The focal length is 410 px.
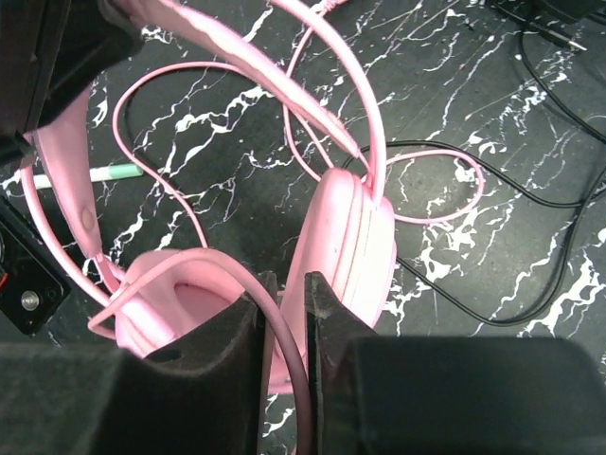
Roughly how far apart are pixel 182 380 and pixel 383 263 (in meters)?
0.162

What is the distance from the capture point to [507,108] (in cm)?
33.3

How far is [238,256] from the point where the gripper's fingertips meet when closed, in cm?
23.7

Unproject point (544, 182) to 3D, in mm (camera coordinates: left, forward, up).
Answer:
(-197, 329, 37)

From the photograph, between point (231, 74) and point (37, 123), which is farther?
point (231, 74)

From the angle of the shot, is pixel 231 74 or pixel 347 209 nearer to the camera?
pixel 347 209

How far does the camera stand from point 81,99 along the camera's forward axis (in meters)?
0.201

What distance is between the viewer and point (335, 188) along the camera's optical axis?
19.3 cm

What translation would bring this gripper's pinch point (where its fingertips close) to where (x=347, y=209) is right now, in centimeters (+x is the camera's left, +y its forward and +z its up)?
(-2.7, 4.3, 2.7)

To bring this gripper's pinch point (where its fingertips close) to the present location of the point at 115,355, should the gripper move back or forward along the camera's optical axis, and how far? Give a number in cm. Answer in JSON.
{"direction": "back", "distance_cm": 11.5}

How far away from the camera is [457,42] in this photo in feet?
1.111

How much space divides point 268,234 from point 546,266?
0.236 metres

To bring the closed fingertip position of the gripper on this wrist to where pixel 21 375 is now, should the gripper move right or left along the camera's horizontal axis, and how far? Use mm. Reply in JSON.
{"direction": "left", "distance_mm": 17}

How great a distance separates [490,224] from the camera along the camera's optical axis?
0.338 metres

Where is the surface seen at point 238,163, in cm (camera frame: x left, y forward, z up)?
(5.9, 37.7, 5.8)

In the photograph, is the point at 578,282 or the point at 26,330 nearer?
the point at 578,282

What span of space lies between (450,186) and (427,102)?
7.3 cm

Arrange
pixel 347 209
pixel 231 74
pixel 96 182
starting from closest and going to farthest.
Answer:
1. pixel 347 209
2. pixel 231 74
3. pixel 96 182

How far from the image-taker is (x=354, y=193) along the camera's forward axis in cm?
19.5

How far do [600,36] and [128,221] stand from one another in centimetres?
43.6

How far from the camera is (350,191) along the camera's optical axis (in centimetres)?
19.4

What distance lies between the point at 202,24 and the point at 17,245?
366 mm

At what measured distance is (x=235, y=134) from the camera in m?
0.377

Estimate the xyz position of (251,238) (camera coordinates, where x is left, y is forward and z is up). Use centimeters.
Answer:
(4.7, 37.6, -1.0)

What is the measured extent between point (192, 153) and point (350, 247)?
0.803 feet

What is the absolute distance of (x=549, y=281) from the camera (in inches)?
13.01

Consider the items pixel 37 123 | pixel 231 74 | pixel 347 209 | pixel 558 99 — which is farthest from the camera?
pixel 231 74
